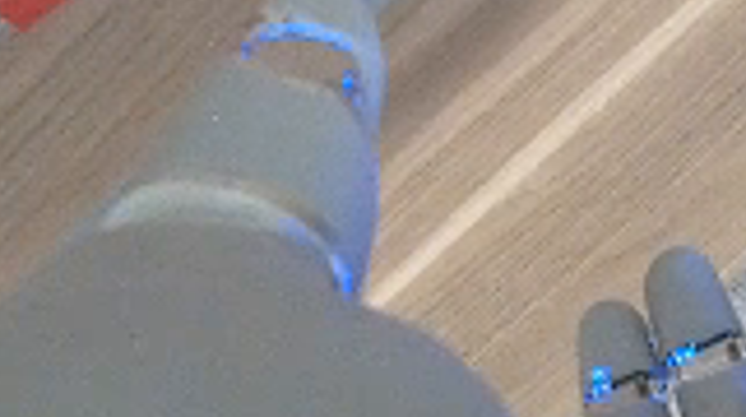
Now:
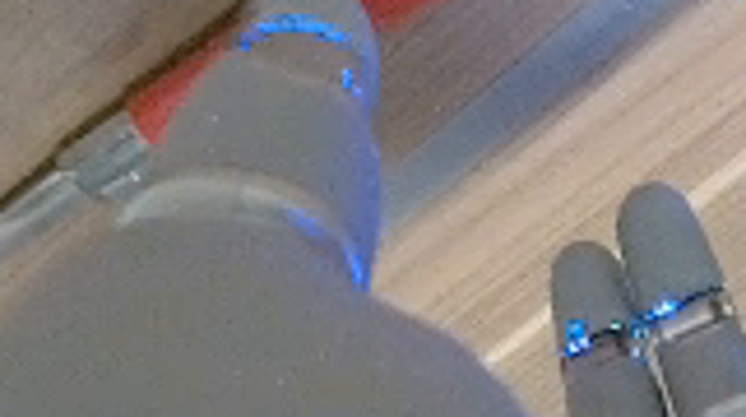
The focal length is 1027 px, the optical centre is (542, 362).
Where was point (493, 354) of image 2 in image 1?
[384, 289]
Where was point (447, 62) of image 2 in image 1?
out of view
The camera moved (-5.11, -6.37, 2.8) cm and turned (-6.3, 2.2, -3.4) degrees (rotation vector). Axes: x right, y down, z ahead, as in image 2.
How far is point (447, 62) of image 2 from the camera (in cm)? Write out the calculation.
Match in image 1: out of view, so can't triangulate
Estimated depth ≈ 20.8 cm
